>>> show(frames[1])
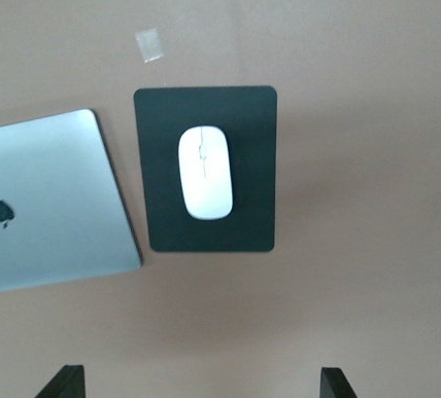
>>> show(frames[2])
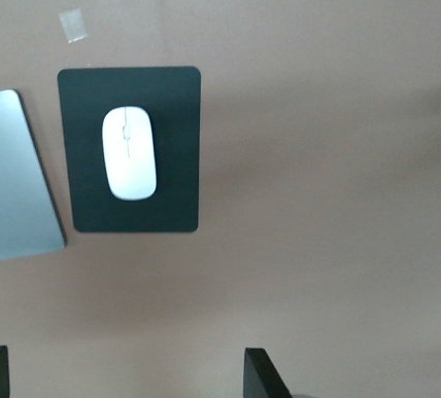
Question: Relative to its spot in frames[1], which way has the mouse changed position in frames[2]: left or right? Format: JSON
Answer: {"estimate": "left"}

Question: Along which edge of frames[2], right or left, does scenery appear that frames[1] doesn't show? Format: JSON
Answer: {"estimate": "right"}

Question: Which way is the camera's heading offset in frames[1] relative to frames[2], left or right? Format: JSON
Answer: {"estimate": "left"}

